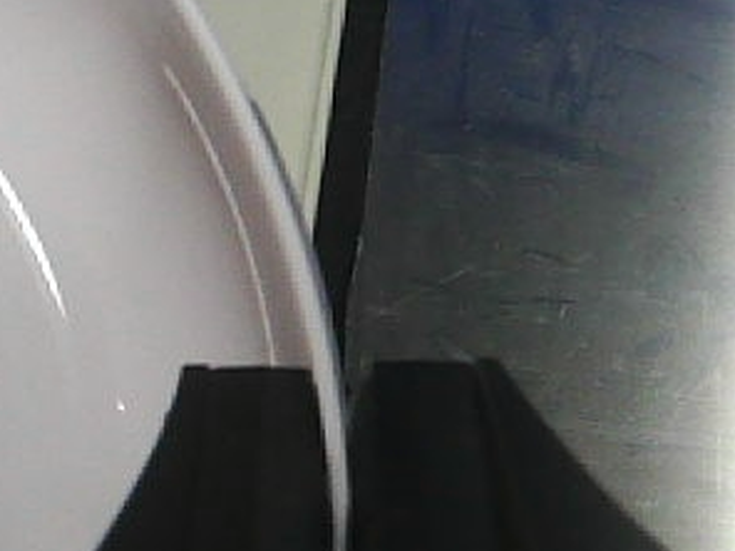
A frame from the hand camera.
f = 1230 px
**Question:** Which of the two, the surface at x=378, y=147 or the surface at x=202, y=328, is further from the camera?
**Answer:** surface at x=378, y=147

**Question:** Which is the far one, the surface at x=1, y=524 or the shiny steel table seen at x=713, y=73?
**Answer:** shiny steel table seen at x=713, y=73

**Question:** From where the camera stands, is the surface at x=420, y=343 or the surface at x=100, y=356 closer?
**Answer:** surface at x=100, y=356

**Question:** Tell me the distance from the viewpoint to the surface at x=26, y=162. Measure in mm. Digits only.
**Answer:** 156

**Question:** Camera-to-surface at x=36, y=58 range? Measure in mm. Digits only.
**Answer:** 153

